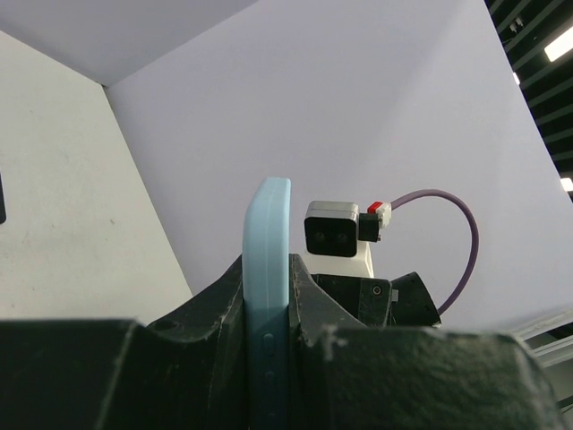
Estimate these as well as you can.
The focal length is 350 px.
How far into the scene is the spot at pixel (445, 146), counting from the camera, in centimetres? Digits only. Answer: 84
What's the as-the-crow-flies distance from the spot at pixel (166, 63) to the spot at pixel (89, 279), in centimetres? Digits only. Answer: 62
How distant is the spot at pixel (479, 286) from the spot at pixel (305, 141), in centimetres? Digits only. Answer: 54
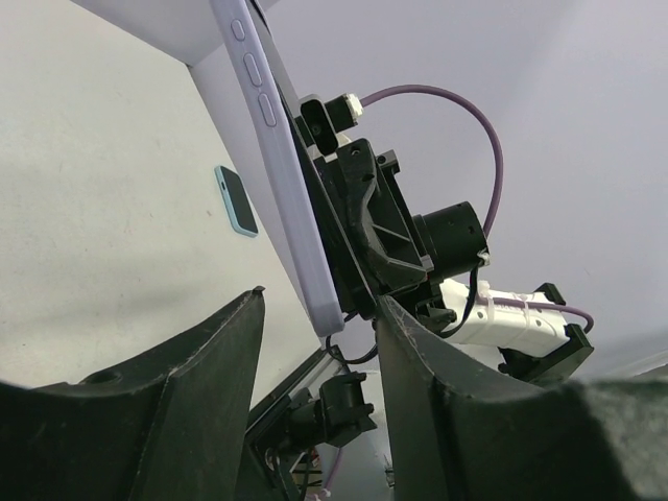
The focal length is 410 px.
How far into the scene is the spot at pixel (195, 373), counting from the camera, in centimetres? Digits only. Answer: 8
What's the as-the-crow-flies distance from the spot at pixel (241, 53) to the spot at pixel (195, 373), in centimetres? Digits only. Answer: 11
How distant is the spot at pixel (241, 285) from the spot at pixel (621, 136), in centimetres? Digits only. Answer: 74
